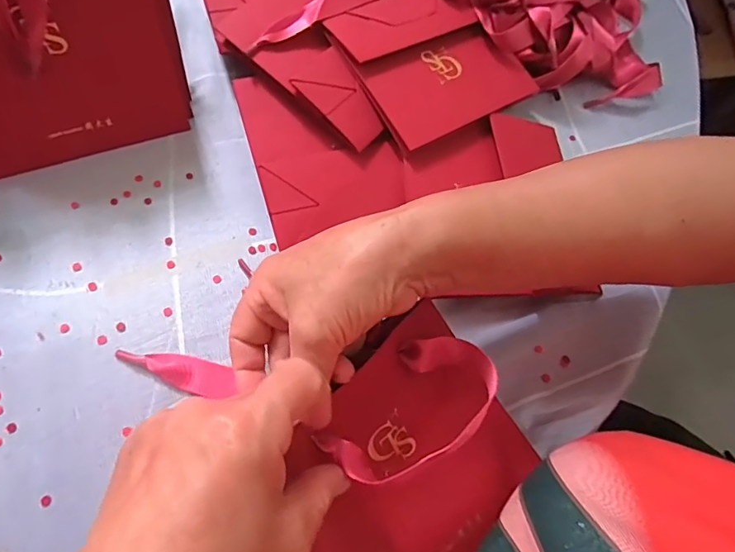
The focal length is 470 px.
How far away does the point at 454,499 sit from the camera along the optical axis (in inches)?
10.96

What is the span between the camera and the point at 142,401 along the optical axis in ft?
0.89

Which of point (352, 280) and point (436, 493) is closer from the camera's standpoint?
point (352, 280)

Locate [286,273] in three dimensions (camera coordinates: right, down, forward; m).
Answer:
(-0.041, -0.001, 0.233)

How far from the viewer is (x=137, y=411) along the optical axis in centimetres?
26.9

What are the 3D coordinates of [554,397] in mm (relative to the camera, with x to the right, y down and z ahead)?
(116, 76, 310)

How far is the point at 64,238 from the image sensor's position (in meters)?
0.29

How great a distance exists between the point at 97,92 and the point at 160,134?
5.0 cm

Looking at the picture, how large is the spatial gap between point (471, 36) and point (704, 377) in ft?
4.09

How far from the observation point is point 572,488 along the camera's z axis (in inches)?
9.36

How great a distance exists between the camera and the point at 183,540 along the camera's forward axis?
148mm

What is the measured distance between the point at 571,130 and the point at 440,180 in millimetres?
150

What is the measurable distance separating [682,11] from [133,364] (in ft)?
1.97

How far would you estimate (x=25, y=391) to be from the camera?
262 mm

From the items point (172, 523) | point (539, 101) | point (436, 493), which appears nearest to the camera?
point (172, 523)

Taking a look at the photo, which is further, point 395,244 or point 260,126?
point 260,126

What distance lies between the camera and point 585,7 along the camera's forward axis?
40.4 centimetres

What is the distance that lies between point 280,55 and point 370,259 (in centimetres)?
19.2

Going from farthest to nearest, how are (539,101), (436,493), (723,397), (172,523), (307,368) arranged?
(723,397) → (539,101) → (436,493) → (307,368) → (172,523)

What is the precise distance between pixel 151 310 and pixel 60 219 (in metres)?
0.09

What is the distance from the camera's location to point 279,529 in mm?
170

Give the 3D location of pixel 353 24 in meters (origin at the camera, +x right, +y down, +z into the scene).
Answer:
(-0.011, -0.186, 0.334)

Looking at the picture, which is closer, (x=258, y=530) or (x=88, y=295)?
(x=258, y=530)
